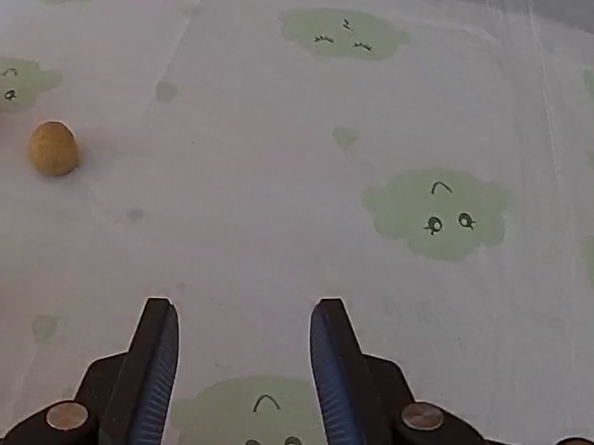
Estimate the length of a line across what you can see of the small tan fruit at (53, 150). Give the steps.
Real size ~ 2.5 cm
Opposite edges: (53, 121), (53, 176)
Size in pixels = 176 - 121 = 55 px
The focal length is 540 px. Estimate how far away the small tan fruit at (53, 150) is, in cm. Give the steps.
Distance = focal length * real size / size in pixels = 540 * 2.5 / 55 = 24.5 cm
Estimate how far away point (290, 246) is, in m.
0.22
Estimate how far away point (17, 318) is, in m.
0.20
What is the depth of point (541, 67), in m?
0.28
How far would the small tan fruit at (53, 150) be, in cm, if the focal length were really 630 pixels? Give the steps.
Distance = focal length * real size / size in pixels = 630 * 2.5 / 55 = 28.6 cm
